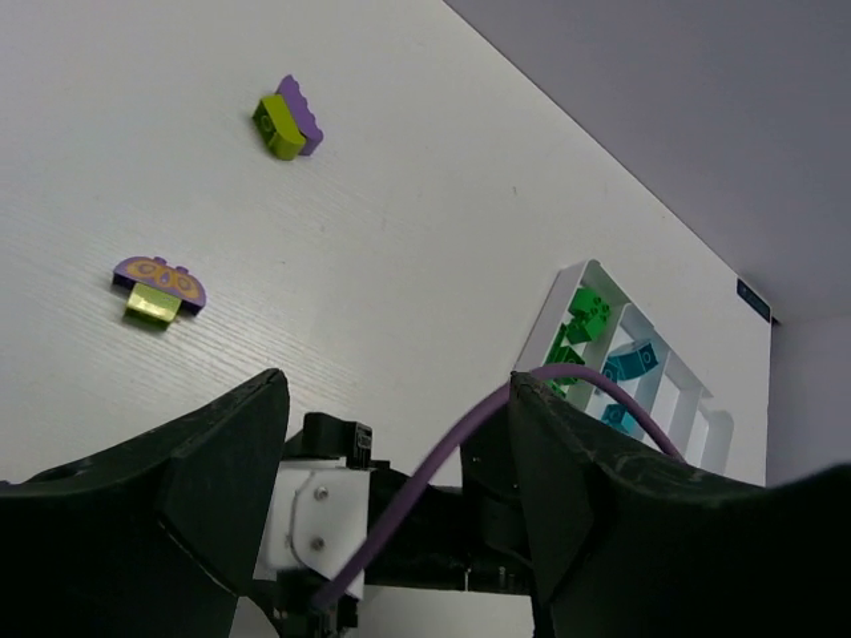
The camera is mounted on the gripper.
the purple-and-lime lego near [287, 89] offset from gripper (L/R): left by 10.6 cm
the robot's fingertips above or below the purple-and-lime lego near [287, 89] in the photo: below
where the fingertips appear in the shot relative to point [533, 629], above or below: above
